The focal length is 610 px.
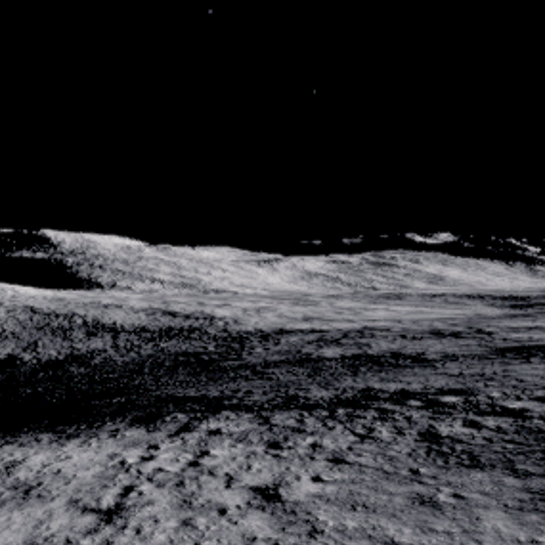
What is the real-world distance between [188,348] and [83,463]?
159ft

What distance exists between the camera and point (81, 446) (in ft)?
75.5

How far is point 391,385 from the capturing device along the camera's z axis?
1140 inches

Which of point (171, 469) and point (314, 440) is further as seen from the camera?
point (314, 440)

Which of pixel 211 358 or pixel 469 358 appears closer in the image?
pixel 469 358

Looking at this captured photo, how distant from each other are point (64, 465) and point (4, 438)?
15.9 m

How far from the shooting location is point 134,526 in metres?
11.0

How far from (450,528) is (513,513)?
50.2 inches

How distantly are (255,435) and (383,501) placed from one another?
31.7ft

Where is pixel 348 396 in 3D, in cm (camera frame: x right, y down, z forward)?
(355, 583, 2707)

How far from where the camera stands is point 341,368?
3923 centimetres

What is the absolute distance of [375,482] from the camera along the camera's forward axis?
12437 mm

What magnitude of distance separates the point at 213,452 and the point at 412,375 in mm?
16432

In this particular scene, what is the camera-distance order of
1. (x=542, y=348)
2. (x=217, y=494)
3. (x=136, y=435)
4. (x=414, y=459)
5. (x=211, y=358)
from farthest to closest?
1. (x=211, y=358)
2. (x=542, y=348)
3. (x=136, y=435)
4. (x=414, y=459)
5. (x=217, y=494)

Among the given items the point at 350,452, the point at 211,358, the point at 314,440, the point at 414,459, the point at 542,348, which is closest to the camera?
the point at 414,459

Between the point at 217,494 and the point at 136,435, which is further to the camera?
the point at 136,435

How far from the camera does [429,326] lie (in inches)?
2638

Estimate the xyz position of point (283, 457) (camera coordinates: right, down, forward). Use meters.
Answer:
(0.35, 5.07, 15.94)

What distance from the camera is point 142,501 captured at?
12.8 metres

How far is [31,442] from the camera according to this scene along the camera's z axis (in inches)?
1091

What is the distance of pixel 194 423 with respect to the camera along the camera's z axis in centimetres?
2502

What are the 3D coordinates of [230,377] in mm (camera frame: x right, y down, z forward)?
(-2747, 7631, 42251)

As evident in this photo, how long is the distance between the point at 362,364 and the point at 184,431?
63.0 feet
